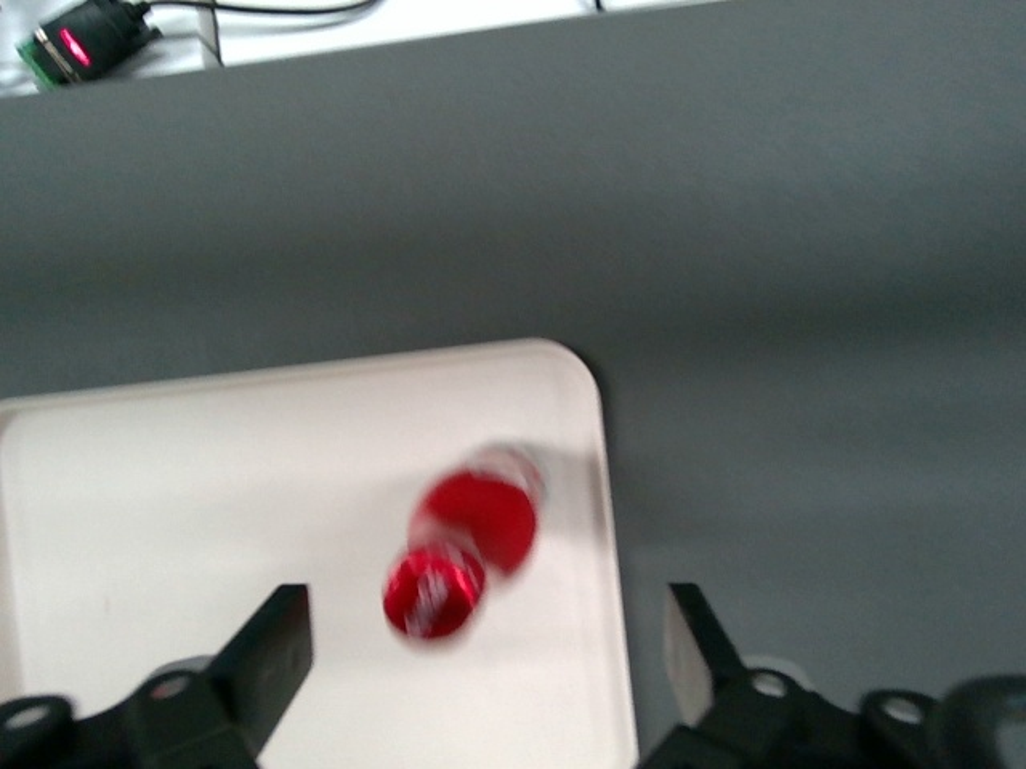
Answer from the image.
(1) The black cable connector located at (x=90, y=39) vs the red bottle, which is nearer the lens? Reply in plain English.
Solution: Between the black cable connector located at (x=90, y=39) and the red bottle, the one more in the foreground is the red bottle.
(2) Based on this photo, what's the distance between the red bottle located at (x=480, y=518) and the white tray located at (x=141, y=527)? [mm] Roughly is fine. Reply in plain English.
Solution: From the red bottle located at (x=480, y=518) to the white tray located at (x=141, y=527) it is 262 millimeters.
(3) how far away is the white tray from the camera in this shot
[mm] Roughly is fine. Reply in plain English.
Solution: Measured from the camera, the white tray is 368 millimeters away.
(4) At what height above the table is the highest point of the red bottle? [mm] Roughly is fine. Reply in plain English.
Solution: Measured up from the table, the highest point of the red bottle is at 178 millimeters.
